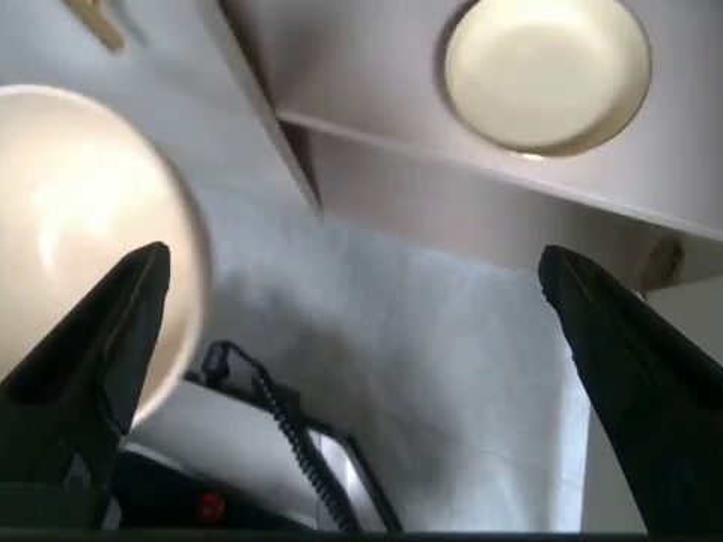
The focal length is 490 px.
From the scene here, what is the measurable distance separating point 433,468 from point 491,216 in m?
0.364

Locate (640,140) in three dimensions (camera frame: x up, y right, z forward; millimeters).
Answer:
(94, 201, 373)

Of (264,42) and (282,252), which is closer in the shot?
(264,42)

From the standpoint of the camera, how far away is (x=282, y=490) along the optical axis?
28.43 inches

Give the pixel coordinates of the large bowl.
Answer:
(23,241)

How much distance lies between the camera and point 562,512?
691 mm

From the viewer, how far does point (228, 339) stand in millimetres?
765

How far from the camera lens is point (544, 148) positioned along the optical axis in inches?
14.91

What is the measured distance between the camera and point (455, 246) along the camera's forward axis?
640 millimetres

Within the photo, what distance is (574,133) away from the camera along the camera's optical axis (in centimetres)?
37.8

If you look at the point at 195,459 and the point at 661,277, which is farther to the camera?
the point at 195,459

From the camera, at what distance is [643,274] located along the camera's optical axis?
0.526 metres

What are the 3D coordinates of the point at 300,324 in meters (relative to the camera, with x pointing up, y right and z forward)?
(-0.082, -0.094, 0.759)

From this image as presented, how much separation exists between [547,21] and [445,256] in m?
0.404

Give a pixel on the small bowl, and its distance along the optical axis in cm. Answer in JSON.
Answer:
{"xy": [547, 73], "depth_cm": 38.8}

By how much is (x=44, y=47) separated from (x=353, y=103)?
0.739 ft

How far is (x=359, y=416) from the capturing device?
734 millimetres

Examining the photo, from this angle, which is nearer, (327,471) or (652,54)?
(652,54)

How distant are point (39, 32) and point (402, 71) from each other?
0.258 m
